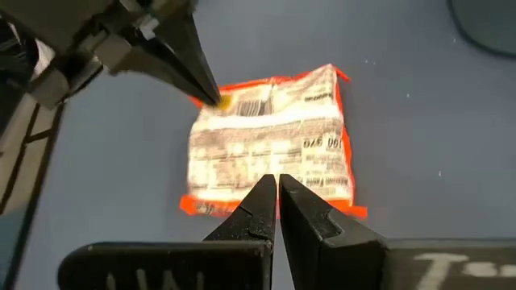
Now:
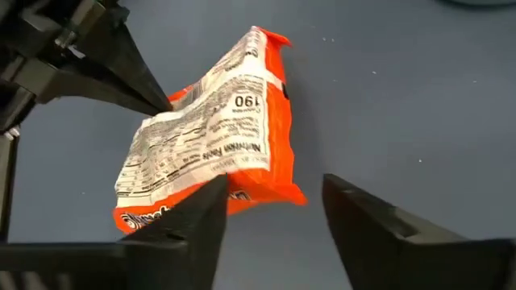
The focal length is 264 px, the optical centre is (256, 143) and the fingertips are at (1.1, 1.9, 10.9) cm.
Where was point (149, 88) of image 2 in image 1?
[205, 77]
